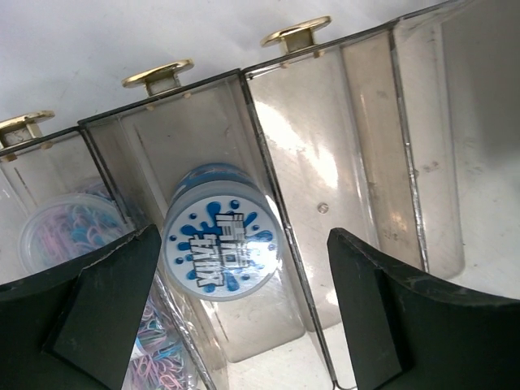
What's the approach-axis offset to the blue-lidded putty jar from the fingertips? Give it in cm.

0.8

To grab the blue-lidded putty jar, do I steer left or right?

left

